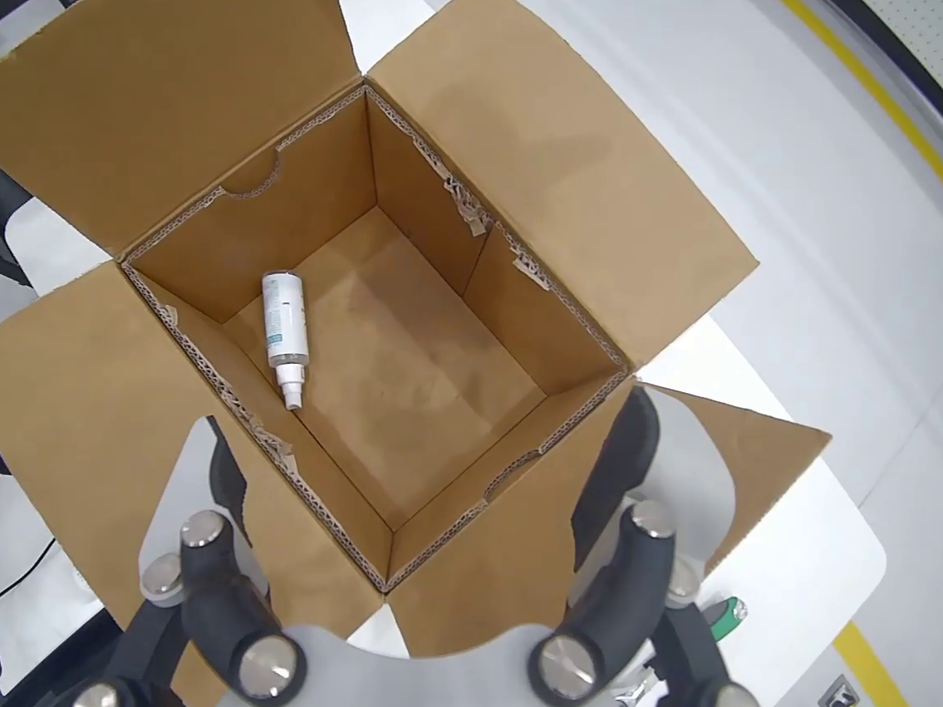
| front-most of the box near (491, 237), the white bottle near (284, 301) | The box. |
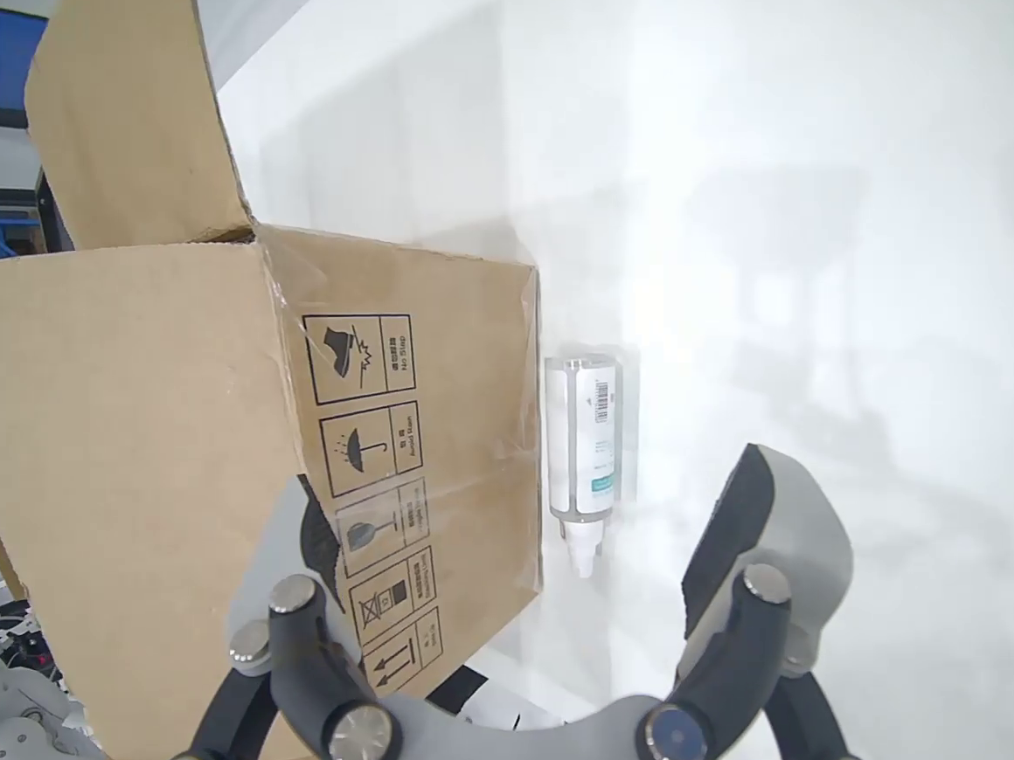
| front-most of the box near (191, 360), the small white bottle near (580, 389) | The box. |
